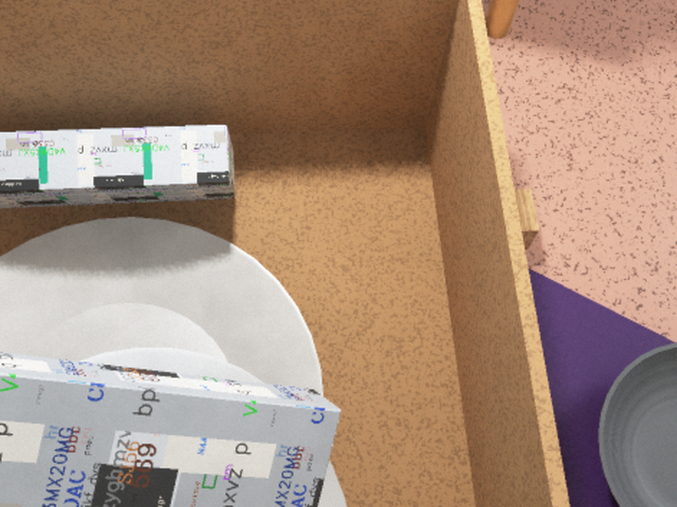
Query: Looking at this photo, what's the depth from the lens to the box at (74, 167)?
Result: 54.8 centimeters
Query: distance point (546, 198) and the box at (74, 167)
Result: 33.2 centimeters
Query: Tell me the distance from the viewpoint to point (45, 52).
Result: 56.3 centimeters
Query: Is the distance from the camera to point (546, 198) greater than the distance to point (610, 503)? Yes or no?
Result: yes
